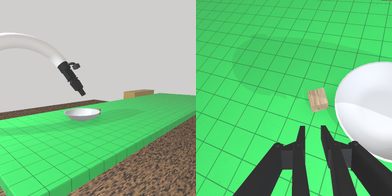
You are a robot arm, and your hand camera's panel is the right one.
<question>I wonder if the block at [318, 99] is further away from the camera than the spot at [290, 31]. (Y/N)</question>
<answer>N.</answer>
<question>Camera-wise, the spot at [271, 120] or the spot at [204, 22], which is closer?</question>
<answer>That's the spot at [271, 120].</answer>
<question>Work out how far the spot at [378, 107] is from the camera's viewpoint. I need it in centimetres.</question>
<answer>Somewhere near 22.7 cm.</answer>
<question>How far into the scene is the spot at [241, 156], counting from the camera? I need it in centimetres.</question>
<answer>Maybe 25.3 cm.</answer>
